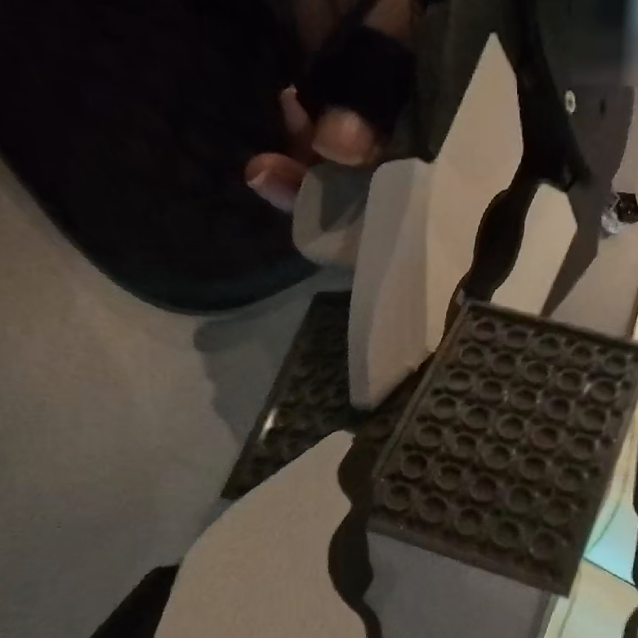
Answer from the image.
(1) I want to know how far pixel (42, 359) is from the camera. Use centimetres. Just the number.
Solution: 25.6
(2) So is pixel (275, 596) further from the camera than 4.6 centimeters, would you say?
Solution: Yes
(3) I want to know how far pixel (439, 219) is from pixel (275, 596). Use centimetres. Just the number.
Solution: 10.0
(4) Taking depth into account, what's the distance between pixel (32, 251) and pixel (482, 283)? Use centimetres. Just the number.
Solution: 16.2
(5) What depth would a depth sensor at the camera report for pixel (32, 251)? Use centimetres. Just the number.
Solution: 26.9
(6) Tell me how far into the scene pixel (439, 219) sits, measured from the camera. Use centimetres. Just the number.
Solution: 15.8
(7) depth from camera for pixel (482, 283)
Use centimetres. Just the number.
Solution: 17.7
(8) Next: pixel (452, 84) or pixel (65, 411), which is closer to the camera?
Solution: pixel (452, 84)
